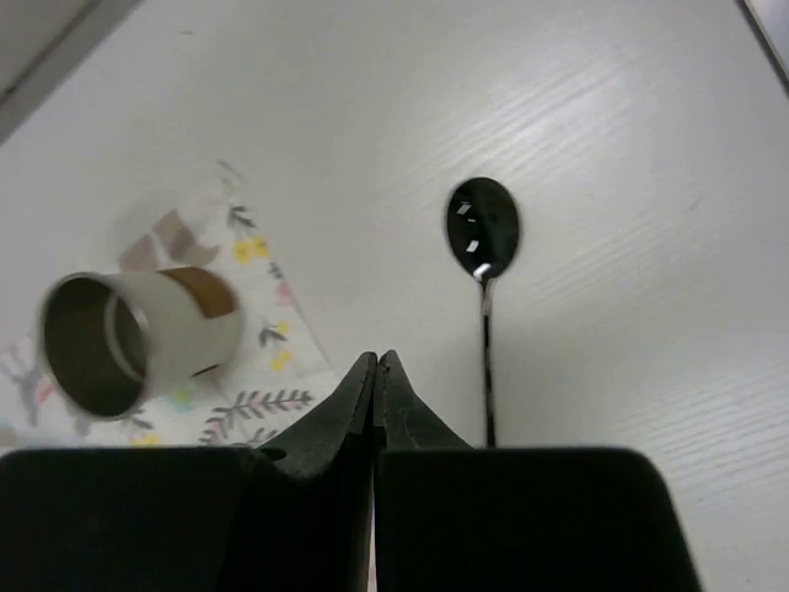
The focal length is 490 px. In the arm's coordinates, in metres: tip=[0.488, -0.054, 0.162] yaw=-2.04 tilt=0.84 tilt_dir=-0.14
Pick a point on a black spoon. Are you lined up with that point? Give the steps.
Black spoon: at (483, 222)
Going straight down, the gripper lands at: (465, 314)
Offset right in the image: about 0.013 m
Offset up in the image: about 0.048 m
Image right, in the arm's axes = (cos(yaw), sin(yaw)) = (cos(-2.04), sin(-2.04)) = (-0.452, -0.892)
Image up, in the arm's axes = (-sin(yaw), cos(yaw)) = (0.892, -0.452)
Move = offset right * image right + offset up * image up = 0.013 * (-0.452, -0.892) + 0.048 * (0.892, -0.452) = (0.037, -0.033) m
Target = tip + move = (0.488, -0.054) + (0.037, -0.033) = (0.525, -0.087) m
Distance to move = sqrt(0.037^2 + (-0.033)^2) = 0.050 m
Lined up (within 0.02 m)? 0.050 >= 0.02, so no
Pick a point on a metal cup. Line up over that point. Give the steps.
Metal cup: at (125, 338)
Going straight down, the gripper lands at: (465, 314)
Offset right in the image: about -0.195 m
Offset up in the image: about -0.016 m
Image right, in the arm's axes = (cos(yaw), sin(yaw)) = (cos(-2.04), sin(-2.04)) = (-0.452, -0.892)
Image up, in the arm's axes = (-sin(yaw), cos(yaw)) = (0.892, -0.452)
Move = offset right * image right + offset up * image up = -0.195 * (-0.452, -0.892) + (-0.016) * (0.892, -0.452) = (0.074, 0.181) m
Target = tip + move = (0.488, -0.054) + (0.074, 0.181) = (0.562, 0.127) m
Distance to move = sqrt(0.074^2 + 0.181^2) = 0.196 m
Lined up before the move (within 0.02 m)? 0.196 >= 0.02, so no
